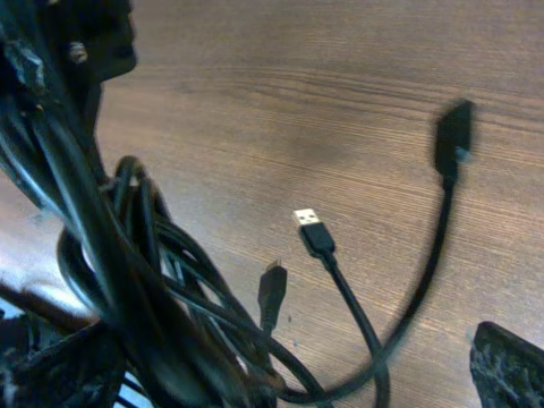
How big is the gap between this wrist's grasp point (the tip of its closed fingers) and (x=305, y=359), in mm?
268

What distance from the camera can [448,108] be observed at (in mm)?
318

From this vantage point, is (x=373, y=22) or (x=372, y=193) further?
(x=373, y=22)

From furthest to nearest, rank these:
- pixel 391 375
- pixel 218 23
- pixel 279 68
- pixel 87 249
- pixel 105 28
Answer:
pixel 218 23 > pixel 279 68 > pixel 391 375 > pixel 105 28 > pixel 87 249

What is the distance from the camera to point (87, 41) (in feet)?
0.489

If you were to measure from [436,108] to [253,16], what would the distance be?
0.250 m

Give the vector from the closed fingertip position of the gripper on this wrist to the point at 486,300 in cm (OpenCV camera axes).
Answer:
(16.4, 4.3, 18.5)

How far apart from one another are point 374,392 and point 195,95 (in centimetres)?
37.7

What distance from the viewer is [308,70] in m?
0.393

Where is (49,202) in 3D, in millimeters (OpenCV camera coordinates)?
(-50, 0, 87)

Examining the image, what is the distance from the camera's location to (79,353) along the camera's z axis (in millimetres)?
78

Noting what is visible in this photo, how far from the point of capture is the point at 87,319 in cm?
47.1

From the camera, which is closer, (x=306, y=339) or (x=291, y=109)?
(x=306, y=339)

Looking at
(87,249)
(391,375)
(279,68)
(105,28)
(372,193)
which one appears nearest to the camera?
(87,249)

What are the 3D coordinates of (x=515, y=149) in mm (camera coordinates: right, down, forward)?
(202, -46, 288)

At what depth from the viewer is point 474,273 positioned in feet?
0.939

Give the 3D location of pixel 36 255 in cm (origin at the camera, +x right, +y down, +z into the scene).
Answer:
(-32.6, 7.2, 53.8)

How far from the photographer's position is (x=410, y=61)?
1.125 feet

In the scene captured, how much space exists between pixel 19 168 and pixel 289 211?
0.295 m

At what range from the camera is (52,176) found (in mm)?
87

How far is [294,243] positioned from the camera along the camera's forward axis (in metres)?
0.364

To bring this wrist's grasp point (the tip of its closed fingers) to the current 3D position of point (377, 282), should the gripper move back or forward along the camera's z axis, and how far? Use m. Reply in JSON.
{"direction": "forward", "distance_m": 0.226}

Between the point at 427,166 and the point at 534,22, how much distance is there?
15.4cm

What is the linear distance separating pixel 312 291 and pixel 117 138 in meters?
0.338

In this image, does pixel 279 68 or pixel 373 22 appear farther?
pixel 279 68

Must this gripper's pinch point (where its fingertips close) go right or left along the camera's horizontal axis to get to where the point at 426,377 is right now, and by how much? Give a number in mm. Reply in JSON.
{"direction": "right", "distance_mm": 119}

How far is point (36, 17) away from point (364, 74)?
31.6cm
